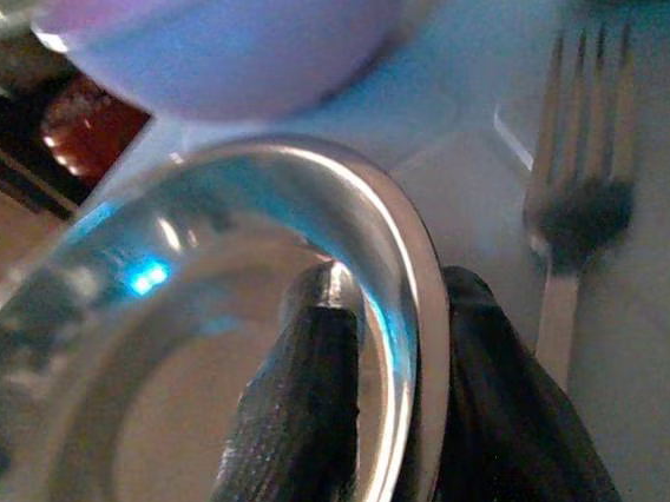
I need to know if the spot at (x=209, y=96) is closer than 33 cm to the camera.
yes

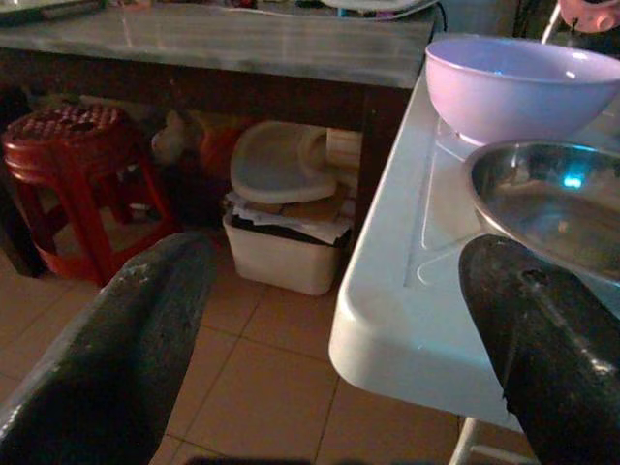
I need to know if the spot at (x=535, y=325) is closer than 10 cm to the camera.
yes

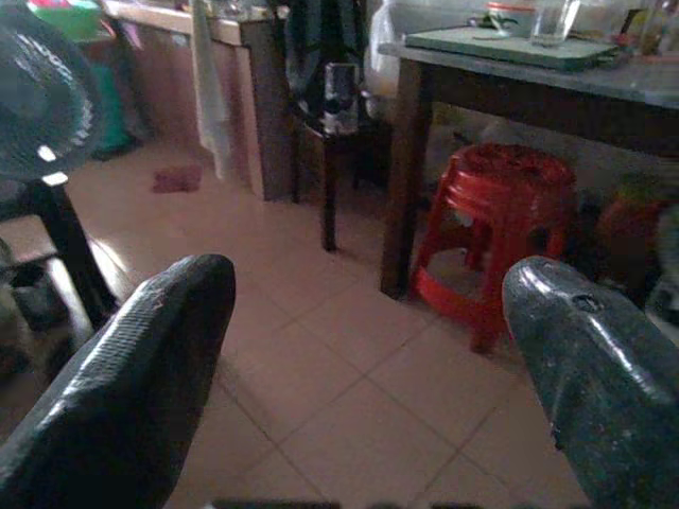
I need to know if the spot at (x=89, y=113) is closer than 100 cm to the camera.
yes

